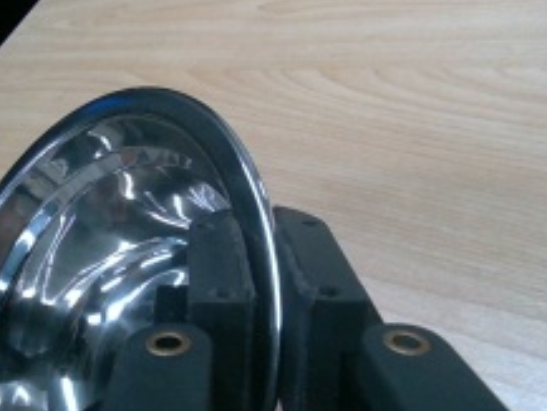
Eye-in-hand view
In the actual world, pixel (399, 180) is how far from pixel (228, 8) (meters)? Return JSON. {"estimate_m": 0.202}
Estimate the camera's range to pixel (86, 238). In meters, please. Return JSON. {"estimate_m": 0.177}
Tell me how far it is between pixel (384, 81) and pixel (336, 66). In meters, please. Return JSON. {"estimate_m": 0.031}
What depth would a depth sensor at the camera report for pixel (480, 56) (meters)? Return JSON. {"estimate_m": 0.242}
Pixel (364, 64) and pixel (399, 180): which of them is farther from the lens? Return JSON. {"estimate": "pixel (364, 64)"}
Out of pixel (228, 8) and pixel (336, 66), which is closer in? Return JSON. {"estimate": "pixel (336, 66)"}
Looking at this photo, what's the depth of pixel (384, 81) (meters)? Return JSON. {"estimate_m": 0.258}
